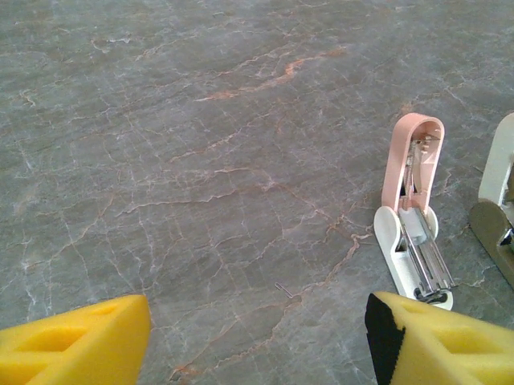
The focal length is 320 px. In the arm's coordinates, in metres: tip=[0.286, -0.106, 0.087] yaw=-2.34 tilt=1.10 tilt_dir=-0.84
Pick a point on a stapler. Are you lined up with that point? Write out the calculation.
Stapler: at (405, 224)
Spot straight below the gripper: (239, 358)
Error right in the image: about 0.094 m
Error up in the image: about 0.068 m
Image right, in the arm's axes = (cos(yaw), sin(yaw)) = (cos(-2.34), sin(-2.34)) = (-0.696, -0.718)
Image up, in the arm's axes = (-sin(yaw), cos(yaw)) = (0.718, -0.696)
Move = error right * image right + error up * image up = 0.094 * (-0.696, -0.718) + 0.068 * (0.718, -0.696) = (-0.017, -0.115) m
Target = tip + move = (0.286, -0.106) + (-0.017, -0.115) = (0.269, -0.221) m
Distance to move = sqrt((-0.017)^2 + (-0.115)^2) = 0.116 m
Lined up (within 0.02 m)? 0.116 >= 0.02, so no
